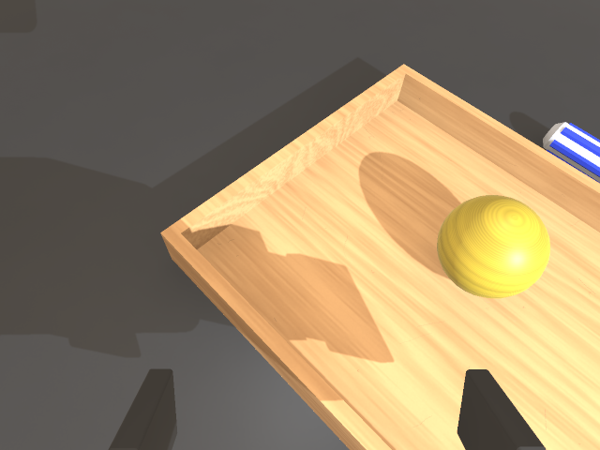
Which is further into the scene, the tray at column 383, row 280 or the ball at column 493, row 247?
tray
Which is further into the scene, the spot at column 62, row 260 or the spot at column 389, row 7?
spot at column 389, row 7
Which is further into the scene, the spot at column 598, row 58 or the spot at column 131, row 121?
spot at column 598, row 58
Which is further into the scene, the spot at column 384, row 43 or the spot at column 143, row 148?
spot at column 384, row 43
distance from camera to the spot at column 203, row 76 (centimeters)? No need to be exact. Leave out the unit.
25
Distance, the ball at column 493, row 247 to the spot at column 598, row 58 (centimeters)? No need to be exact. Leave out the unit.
21
